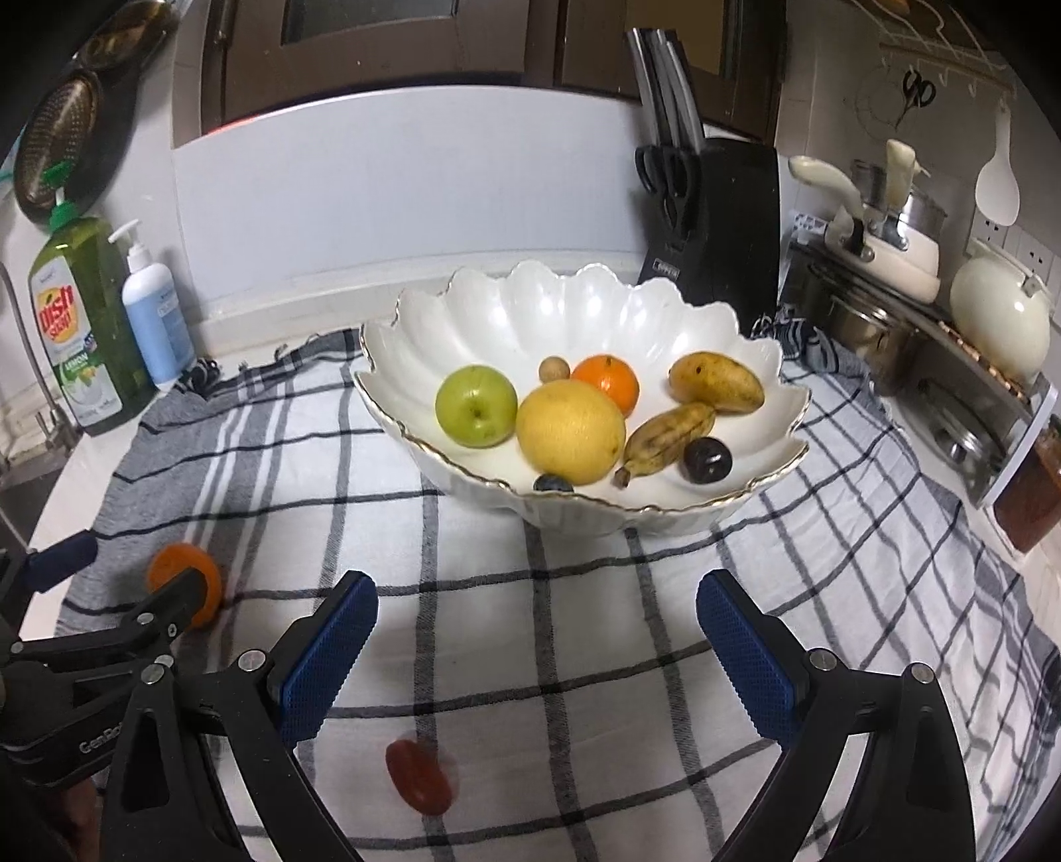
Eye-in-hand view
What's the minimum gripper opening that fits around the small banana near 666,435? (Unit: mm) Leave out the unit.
29

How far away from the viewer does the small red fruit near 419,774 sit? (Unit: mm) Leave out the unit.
111

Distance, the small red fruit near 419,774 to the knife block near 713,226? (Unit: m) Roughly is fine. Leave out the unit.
0.44

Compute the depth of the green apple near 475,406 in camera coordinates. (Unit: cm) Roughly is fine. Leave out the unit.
22

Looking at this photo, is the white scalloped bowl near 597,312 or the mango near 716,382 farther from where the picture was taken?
white scalloped bowl

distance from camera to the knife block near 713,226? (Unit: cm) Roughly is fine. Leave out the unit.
31

